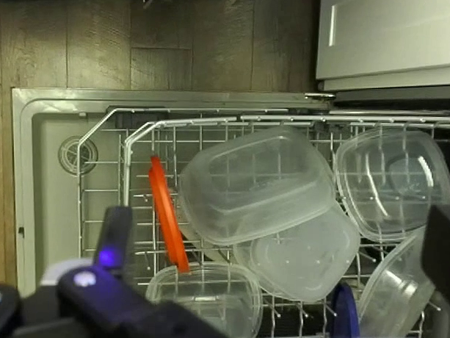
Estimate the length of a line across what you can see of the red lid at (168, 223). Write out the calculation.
True size ≈ 14.6 cm
Opposite edges: (151, 159), (181, 272)
Apparent size = √((181 - 151)² + (272 - 159)²) = 117 px
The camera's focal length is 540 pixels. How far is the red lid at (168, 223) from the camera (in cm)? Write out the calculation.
Distance from the camera = focal length · true size / apparent size = 540 · 14.6 / 117 = 67.4 cm
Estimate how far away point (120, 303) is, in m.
0.107
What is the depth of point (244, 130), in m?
0.825
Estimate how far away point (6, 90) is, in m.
1.281
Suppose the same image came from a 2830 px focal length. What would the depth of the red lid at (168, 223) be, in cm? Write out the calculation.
Distance from the camera = focal length · true size / apparent size = 2830 · 14.6 / 117 = 353.1 cm
